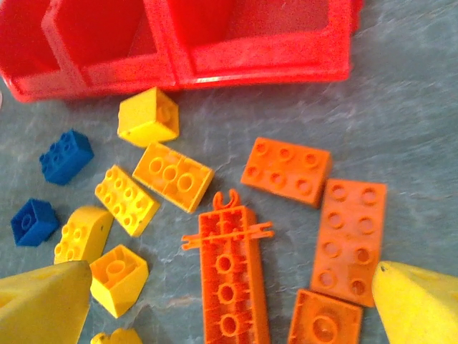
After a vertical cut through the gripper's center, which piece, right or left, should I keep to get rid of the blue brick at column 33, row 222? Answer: right
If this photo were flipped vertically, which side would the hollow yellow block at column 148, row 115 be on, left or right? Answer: left
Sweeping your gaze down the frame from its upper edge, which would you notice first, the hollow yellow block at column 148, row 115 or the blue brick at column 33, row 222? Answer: the hollow yellow block
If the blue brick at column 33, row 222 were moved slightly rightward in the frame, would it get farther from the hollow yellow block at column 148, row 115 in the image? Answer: no
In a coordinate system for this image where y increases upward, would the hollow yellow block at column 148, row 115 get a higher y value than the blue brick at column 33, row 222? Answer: yes
